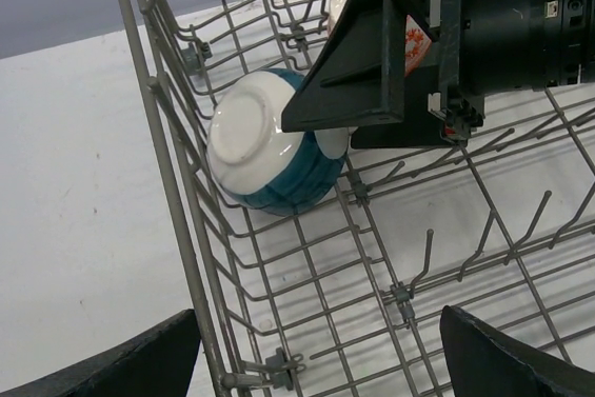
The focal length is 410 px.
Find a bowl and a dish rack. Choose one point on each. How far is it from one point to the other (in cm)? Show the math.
Bowl: pixel (277, 173), depth: about 30.4 cm
Dish rack: pixel (342, 334), depth: about 35.3 cm
Gap in the image plane: about 13.8 cm
Depth gap = 35.3 - 30.4 = 4.9 cm
Total distance = sqrt(gap in the image plane^2 + depth gap^2) = sqrt(13.8^2 + 4.9^2) = 14.6 cm
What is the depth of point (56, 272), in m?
0.375
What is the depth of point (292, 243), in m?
0.377
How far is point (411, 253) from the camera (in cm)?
37.3
